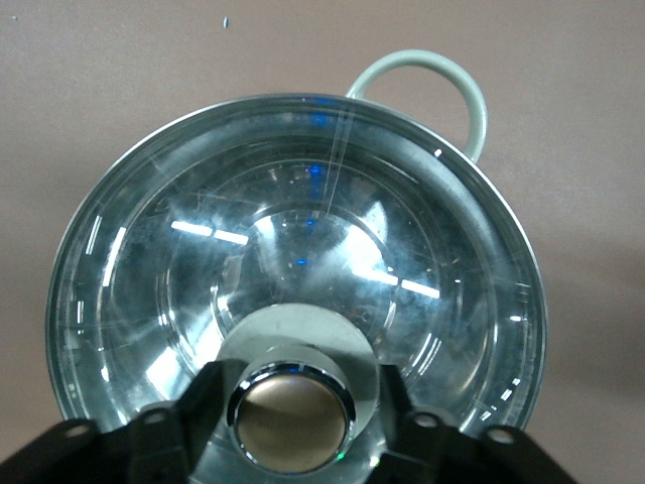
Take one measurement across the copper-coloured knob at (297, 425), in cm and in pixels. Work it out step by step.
Physical size ≈ 3.8 cm
Endpoints: (238, 403), (342, 442)
Size in pixels = √((342 - 238)² + (442 - 403)²) = 111 px
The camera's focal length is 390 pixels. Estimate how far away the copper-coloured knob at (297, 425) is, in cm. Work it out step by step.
Distance from the camera = focal length × physical size / size in pixels = 390 × 3.8 / 111 = 13.4 cm
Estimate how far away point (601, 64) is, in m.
0.300
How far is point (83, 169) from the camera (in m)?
0.305
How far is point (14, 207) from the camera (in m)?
0.308
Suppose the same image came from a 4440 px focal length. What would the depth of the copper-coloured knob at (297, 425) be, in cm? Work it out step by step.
Distance from the camera = focal length × physical size / size in pixels = 4440 × 3.8 / 111 = 152.0 cm
